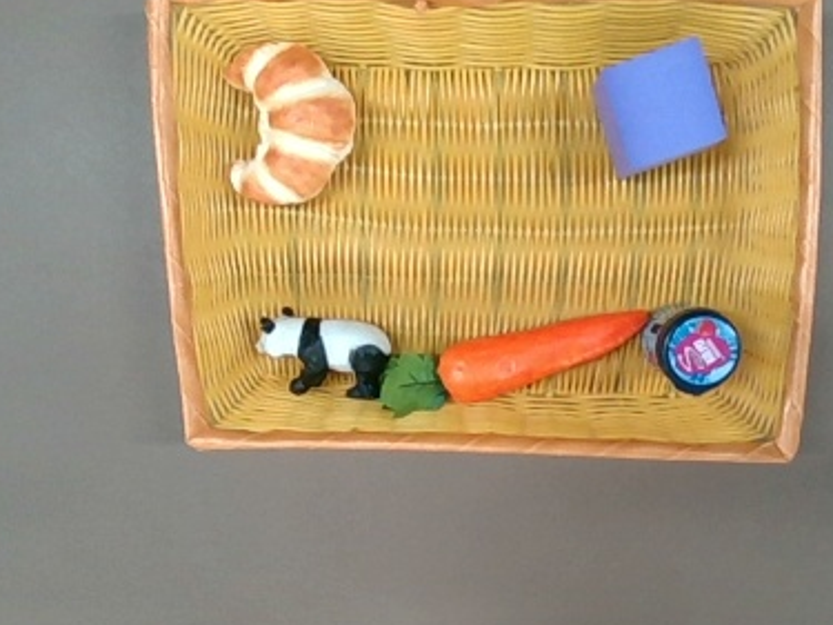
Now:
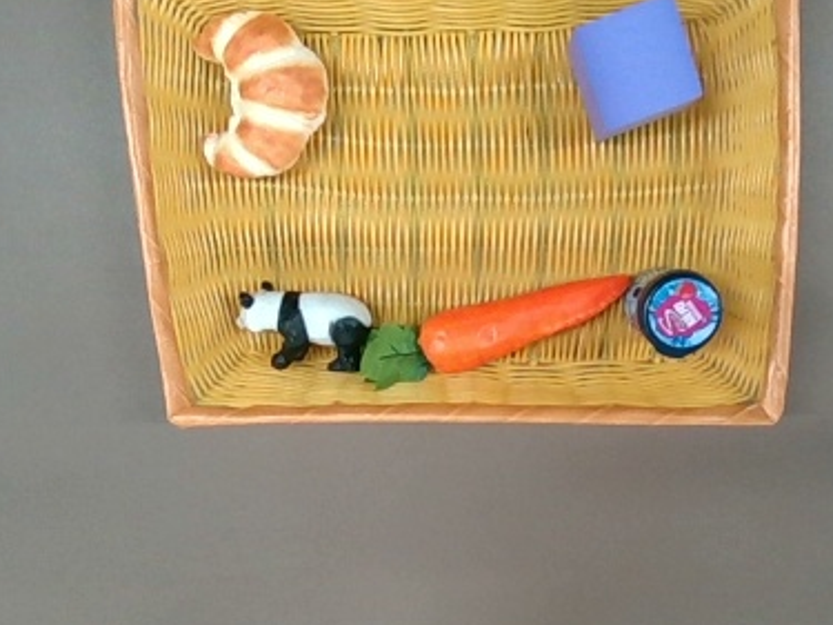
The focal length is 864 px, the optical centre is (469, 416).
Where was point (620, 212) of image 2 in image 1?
[640, 248]
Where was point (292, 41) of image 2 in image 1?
[322, 73]
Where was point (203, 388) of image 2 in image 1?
[221, 411]
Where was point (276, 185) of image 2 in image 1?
[300, 213]
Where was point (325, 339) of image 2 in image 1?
[344, 366]
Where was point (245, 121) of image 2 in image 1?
[273, 149]
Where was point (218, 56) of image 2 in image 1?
[249, 85]
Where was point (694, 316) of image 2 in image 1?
[713, 354]
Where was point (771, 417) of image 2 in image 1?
[786, 454]
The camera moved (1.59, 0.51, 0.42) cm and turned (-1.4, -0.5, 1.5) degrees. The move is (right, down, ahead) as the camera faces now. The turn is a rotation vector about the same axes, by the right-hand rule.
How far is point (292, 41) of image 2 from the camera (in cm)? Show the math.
In image 1: (322, 73)
Lens distortion: small
Corrected for the turn = (322, 73) rotated by (1.4, 0.5, -1.5) degrees = (319, 53)
Shift in x = 319 - 292 = 27 px
Pixels from centre = 319 - 469 = -150 px
Depth = (focal length * move right - pixels from centre * move ahead) / shift = (864 * 1.59 - (-150) * 0.42) / 27 = (1373.76 - (-63)) / 27 = 1436.76 / 27 = 53.2 cm
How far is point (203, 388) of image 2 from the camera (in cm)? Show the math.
In image 1: (221, 411)
Lens distortion: small
Corrected for the turn = (221, 411) rotated by (1.4, 0.5, -1.5) degrees = (229, 396)
Shift in x = 229 - 203 = 26 px
Pixels from centre = 229 - 469 = -240 px
Depth = (focal length * move right - pixels from centre * move ahead) / shift = (864 * 1.59 - (-240) * 0.42) / 26 = (1373.76 - (-100.8)) / 26 = 1474.56 / 26 = 56.7 cm
